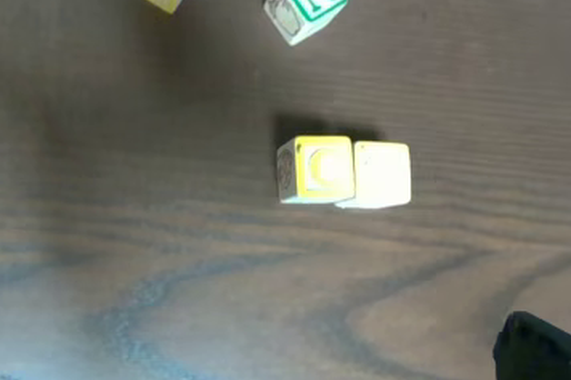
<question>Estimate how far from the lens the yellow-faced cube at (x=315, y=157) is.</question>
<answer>25.4 centimeters</answer>
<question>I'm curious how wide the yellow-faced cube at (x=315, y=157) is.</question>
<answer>3.7 centimeters</answer>
